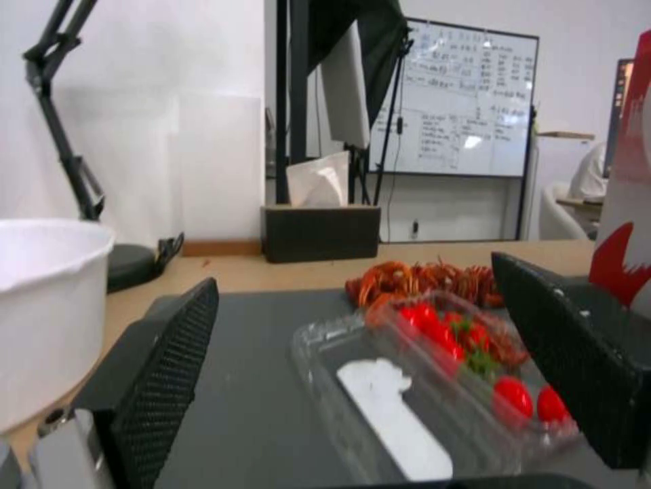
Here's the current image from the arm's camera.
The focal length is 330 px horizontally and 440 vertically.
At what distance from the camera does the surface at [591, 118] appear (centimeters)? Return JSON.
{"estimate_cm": 289.0}
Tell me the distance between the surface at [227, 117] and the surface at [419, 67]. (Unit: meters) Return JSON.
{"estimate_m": 2.207}
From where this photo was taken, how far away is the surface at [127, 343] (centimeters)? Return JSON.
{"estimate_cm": 8.0}
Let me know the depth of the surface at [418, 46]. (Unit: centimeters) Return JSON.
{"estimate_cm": 244.1}
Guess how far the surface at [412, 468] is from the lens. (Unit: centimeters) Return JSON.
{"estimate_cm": 21.8}
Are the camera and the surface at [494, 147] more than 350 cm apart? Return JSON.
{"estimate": false}
